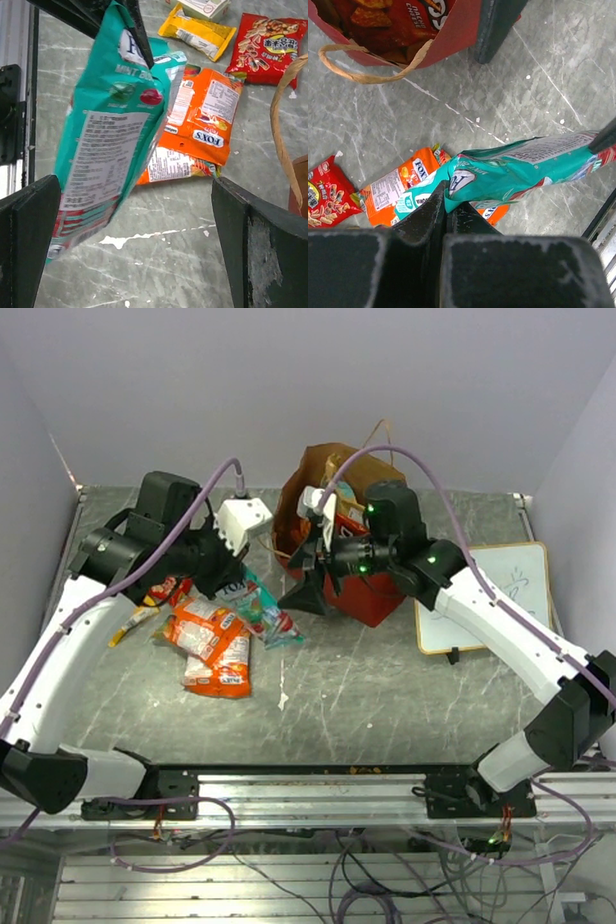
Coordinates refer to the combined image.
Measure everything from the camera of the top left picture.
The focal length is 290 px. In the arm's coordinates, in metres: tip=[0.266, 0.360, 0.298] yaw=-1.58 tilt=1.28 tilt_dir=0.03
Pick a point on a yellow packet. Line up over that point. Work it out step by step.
Yellow packet: at (196, 33)
Going straight down, the gripper lands at: (171, 235)
Error right in the image ≈ 0.053 m
Error up in the image ≈ 0.335 m
Image right, in the arm's axes = (cos(yaw), sin(yaw)) = (cos(-1.58), sin(-1.58)) = (-0.009, -1.000)
Image up, in the arm's axes = (-sin(yaw), cos(yaw)) = (1.000, -0.009)
Move = error right × image right + error up × image up = 0.053 × (-0.009, -1.000) + 0.335 × (1.000, -0.009) = (0.335, -0.056) m
Goal = tip + move = (0.266, 0.360) + (0.335, -0.056) = (0.601, 0.304) m
Distance to move = √(0.335² + (-0.056)²) = 0.340 m
Lined up already (within 0.02 m)? 0.340 ≥ 0.02, so no
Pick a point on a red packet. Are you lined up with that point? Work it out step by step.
Red packet: at (273, 40)
Going straight down, the gripper lands at: (171, 235)
Error right in the image ≈ 0.176 m
Error up in the image ≈ 0.301 m
Image right, in the arm's axes = (cos(yaw), sin(yaw)) = (cos(-1.58), sin(-1.58)) = (-0.009, -1.000)
Image up, in the arm's axes = (-sin(yaw), cos(yaw)) = (1.000, -0.009)
Move = error right × image right + error up × image up = 0.176 × (-0.009, -1.000) + 0.301 × (1.000, -0.009) = (0.299, -0.179) m
Goal = tip + move = (0.266, 0.360) + (0.299, -0.179) = (0.565, 0.181) m
Distance to move = √(0.299² + (-0.179)²) = 0.348 m
Lined up (within 0.02 m)? 0.348 ≥ 0.02, so no
